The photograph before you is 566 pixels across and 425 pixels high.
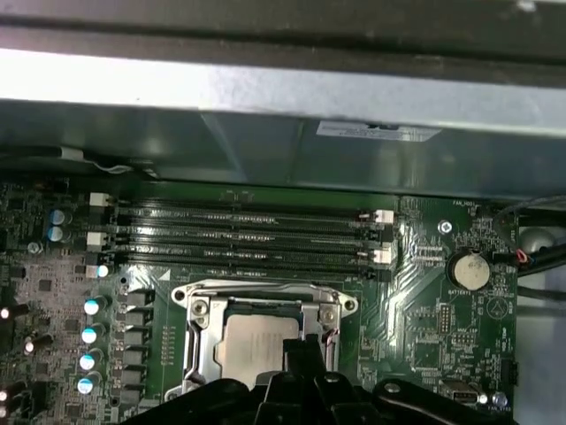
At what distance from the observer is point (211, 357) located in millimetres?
186

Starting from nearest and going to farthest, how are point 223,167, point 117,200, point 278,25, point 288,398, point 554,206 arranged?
point 278,25, point 288,398, point 223,167, point 117,200, point 554,206

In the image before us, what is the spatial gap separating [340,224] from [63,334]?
164 millimetres

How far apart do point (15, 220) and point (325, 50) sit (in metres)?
0.213

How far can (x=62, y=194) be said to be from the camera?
19.4 centimetres

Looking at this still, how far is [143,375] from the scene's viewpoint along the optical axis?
0.189 metres

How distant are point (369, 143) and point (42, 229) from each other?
0.607 ft

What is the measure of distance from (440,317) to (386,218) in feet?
0.224

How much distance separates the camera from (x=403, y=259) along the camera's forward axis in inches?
7.76

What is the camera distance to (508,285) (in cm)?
19.8

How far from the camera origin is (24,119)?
11.2cm

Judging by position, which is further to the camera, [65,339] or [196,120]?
[65,339]

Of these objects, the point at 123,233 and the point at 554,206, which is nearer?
the point at 123,233

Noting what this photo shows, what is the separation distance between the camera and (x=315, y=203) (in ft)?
0.641

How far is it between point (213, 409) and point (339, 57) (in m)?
0.093

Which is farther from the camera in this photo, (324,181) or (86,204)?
(86,204)

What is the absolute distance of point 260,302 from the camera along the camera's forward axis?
18.9 centimetres

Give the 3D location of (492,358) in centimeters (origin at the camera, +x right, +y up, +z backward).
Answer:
(11.9, -8.0, -19.6)

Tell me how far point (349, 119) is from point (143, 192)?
0.169 m

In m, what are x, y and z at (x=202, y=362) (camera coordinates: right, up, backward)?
(-0.042, -0.078, -0.187)

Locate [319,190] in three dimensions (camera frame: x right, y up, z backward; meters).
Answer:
(0.021, 0.014, -0.191)

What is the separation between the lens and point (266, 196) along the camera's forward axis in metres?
0.196

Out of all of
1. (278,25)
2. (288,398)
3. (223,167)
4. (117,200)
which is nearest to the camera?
(278,25)
